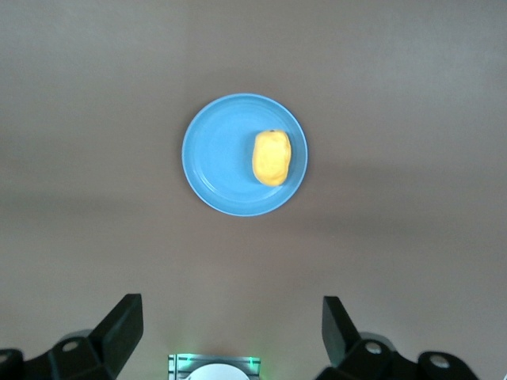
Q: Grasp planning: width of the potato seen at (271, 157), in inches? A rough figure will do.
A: 2 in
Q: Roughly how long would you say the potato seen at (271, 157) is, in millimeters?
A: 88 mm
